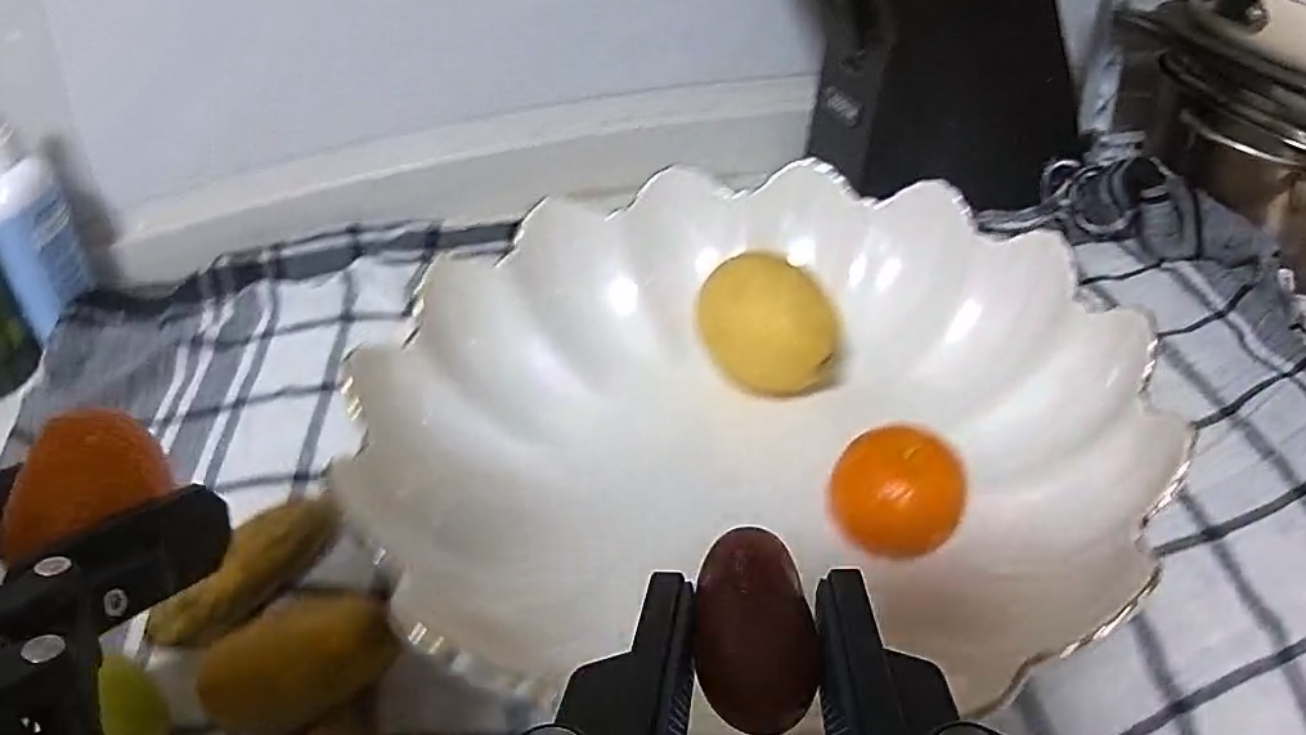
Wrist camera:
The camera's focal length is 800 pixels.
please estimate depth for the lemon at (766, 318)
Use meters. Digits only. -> 0.314
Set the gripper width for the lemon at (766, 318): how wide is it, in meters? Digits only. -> 0.054
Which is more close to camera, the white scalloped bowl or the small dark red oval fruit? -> small dark red oval fruit
